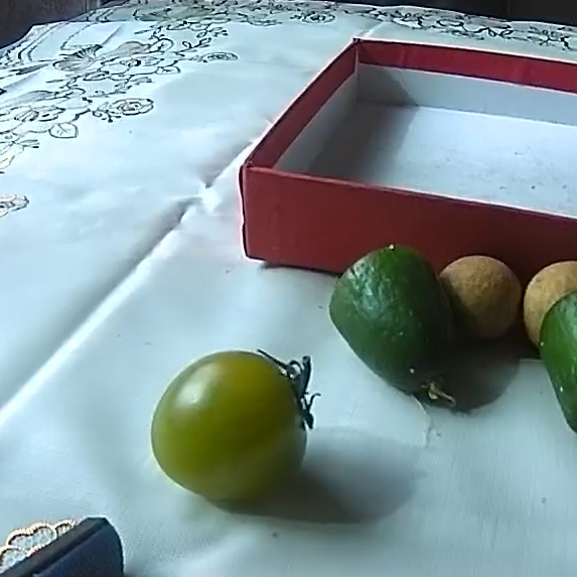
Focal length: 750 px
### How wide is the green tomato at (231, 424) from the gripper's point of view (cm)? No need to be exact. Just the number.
3

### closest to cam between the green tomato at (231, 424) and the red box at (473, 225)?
green tomato

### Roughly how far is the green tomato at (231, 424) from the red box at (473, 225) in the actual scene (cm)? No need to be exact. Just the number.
10

